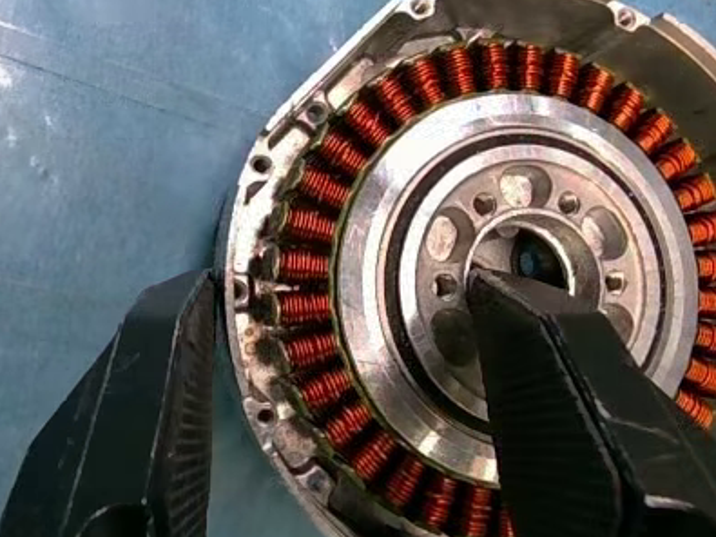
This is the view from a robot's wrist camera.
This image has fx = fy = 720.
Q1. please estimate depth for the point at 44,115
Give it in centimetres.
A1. Approximately 10.2 cm

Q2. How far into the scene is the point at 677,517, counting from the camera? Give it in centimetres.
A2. Approximately 6.5 cm

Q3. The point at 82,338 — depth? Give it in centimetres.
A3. Approximately 10.3 cm

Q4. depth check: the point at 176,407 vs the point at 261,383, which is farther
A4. The point at 261,383

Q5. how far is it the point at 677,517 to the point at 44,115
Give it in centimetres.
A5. Approximately 9.4 cm

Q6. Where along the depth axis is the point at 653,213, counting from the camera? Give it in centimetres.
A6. Approximately 11.9 cm

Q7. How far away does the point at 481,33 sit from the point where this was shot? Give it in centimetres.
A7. Approximately 11.5 cm

